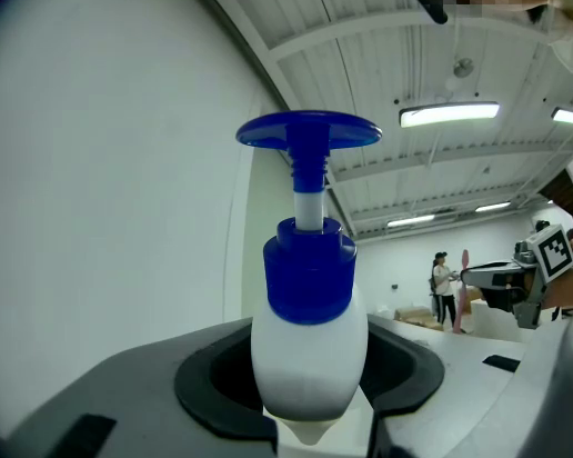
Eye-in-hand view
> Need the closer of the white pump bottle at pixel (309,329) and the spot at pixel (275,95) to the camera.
the white pump bottle at pixel (309,329)
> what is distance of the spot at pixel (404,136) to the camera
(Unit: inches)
69.5 in
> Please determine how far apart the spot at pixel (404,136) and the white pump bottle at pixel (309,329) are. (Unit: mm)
2641 mm
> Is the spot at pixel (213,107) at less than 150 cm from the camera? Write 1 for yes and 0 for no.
1
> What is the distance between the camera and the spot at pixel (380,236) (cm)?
445.1 cm
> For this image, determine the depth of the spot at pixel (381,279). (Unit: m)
4.322 m
